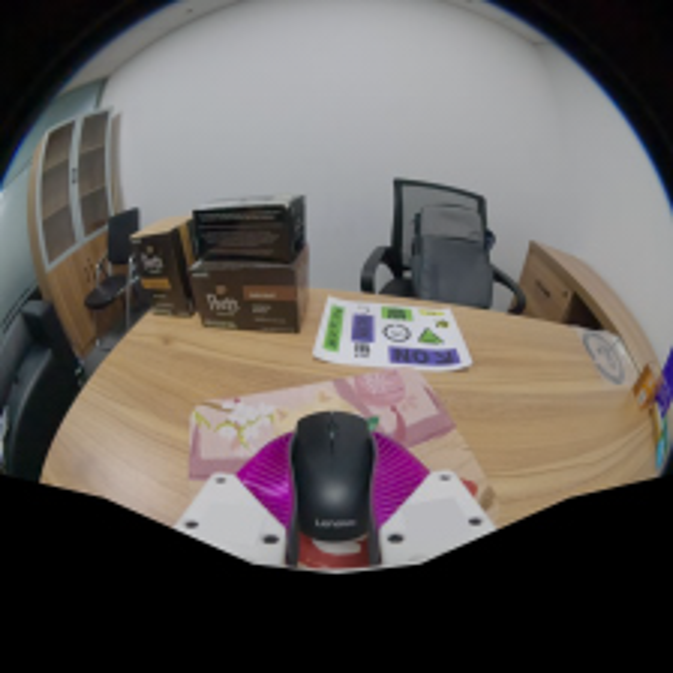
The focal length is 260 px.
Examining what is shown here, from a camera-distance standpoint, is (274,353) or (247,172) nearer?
(274,353)

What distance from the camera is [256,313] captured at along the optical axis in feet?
1.102

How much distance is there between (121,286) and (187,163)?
918mm

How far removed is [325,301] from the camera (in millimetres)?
417

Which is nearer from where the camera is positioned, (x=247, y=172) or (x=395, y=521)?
(x=395, y=521)

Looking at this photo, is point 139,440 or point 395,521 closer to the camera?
point 395,521

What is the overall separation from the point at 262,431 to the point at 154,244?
0.981 feet

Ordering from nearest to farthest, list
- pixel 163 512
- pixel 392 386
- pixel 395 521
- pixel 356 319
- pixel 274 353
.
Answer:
pixel 395 521
pixel 163 512
pixel 392 386
pixel 274 353
pixel 356 319

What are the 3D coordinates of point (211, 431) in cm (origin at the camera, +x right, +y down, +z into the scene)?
(-12.4, 9.5, 22.8)

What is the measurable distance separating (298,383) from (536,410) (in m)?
0.297

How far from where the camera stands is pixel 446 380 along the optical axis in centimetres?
29.3

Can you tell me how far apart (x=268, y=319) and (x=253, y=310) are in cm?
2.3

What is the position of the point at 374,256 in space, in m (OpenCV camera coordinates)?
(0.132, -0.281, 0.906)

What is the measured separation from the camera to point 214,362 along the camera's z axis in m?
0.305

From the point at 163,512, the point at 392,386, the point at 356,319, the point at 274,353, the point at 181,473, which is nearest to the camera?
the point at 163,512

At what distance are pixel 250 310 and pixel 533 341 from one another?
44.8 cm

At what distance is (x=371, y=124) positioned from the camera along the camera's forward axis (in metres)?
1.031

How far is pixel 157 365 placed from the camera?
292 mm

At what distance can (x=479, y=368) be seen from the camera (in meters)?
0.307

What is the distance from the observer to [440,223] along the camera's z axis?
34.38 inches

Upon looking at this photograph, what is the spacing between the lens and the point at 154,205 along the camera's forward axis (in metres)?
1.412

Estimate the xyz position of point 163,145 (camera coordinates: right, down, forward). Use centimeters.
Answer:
(-119.1, -130.4, 110.0)

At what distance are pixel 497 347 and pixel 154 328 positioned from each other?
53.6 cm
